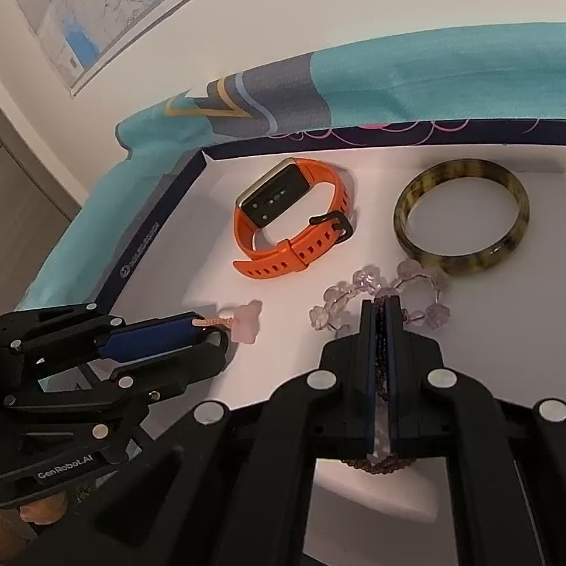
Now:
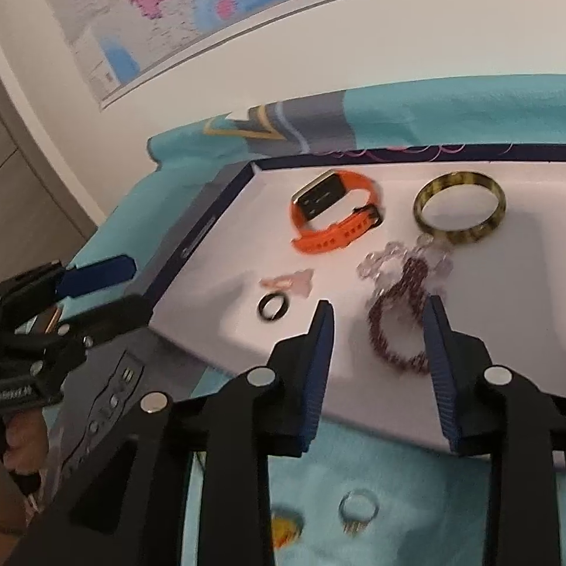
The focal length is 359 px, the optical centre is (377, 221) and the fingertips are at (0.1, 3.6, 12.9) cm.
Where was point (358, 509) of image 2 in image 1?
out of view
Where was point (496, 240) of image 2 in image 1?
[515, 265]
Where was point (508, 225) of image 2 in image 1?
[534, 244]
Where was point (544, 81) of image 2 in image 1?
out of view
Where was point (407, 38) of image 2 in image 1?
out of view
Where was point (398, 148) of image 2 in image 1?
[375, 126]
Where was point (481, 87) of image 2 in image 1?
[495, 39]
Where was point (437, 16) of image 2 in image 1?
out of view
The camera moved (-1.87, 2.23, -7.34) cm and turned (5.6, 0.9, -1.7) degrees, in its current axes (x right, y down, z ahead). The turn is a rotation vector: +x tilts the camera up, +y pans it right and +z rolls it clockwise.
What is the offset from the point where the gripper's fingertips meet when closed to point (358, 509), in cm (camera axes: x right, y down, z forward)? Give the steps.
Same point in image 1: out of view, so can't triangulate
Depth by eye ≈ 12.3 cm
Right of the camera ≈ -0.8 cm
Down from the camera ≈ 12.9 cm
From the fingertips = (right, down, depth) - fingertips = (-0.8, 12.9, 12.3) - (0.1, 3.6, 12.9) = (-0.9, 9.3, -0.6) cm
Between the fingers? no
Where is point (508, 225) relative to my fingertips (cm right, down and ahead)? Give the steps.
Same point in image 1: (534, 244)
Lens distortion: small
Without the rotation = (534, 244) rotated by (-5.6, -0.9, 1.7) degrees = (528, 284)
Parallax in y = 284 - 225 = 59 px
Pixels from centre = 284 - 221 = 63 px
Depth = (focal length × move down - pixels from centre × move ahead) / parallax = (359 × 2.23 - 63 × (-7.34)) / 59 = (800.57 - (-462.42)) / 59 = 1262.99 / 59 = 21.4 cm
Right of the camera ≈ 8.2 cm
Down from the camera ≈ 0.2 cm
From the fingertips = (right, down, depth) - fingertips = (8.2, 0.2, 21.4) - (0.1, 3.6, 12.9) = (8.1, -3.4, 8.5) cm
Between the fingers? no
